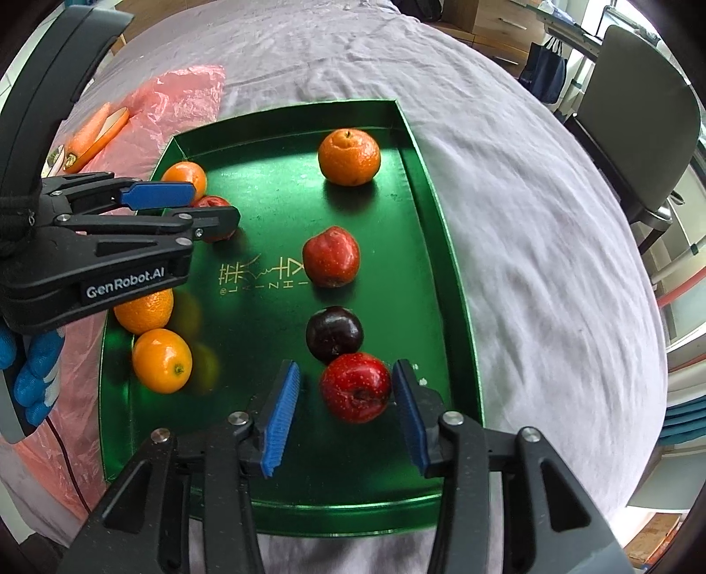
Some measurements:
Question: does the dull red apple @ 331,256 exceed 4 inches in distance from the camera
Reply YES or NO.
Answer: YES

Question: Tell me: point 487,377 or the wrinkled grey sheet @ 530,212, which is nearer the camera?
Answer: point 487,377

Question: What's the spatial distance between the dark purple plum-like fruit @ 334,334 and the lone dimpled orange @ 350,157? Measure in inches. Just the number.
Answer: 4.5

